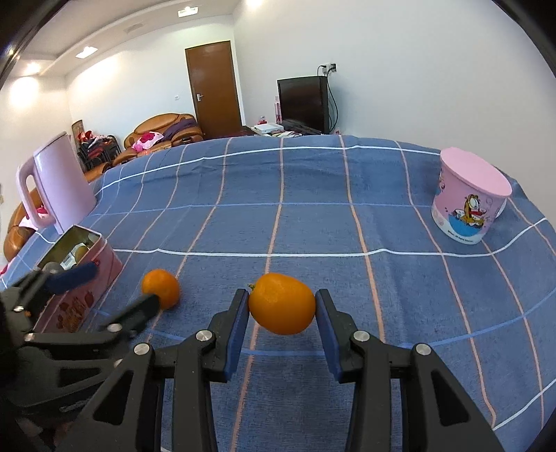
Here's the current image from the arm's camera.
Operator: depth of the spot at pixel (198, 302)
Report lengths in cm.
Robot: about 16.6 cm
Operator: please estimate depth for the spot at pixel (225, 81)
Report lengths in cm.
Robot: about 321.6 cm
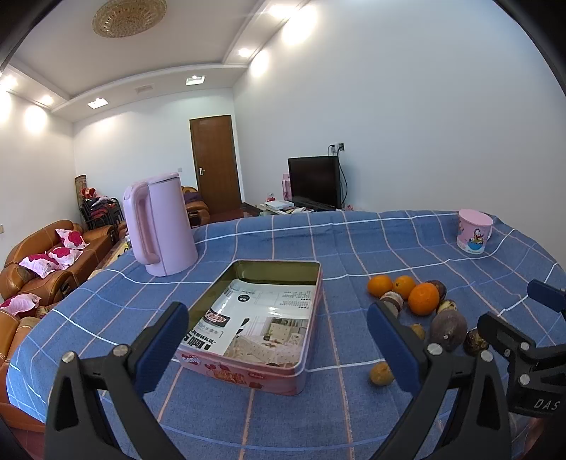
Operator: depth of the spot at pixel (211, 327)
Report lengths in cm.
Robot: about 27.0 cm
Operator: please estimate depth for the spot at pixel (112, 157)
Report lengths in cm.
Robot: about 309.2 cm
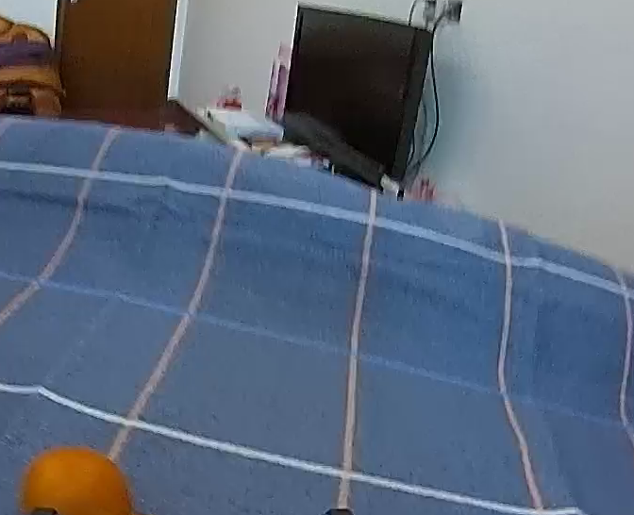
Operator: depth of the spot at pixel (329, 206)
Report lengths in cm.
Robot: about 35.3 cm
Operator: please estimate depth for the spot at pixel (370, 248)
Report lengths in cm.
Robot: about 34.2 cm
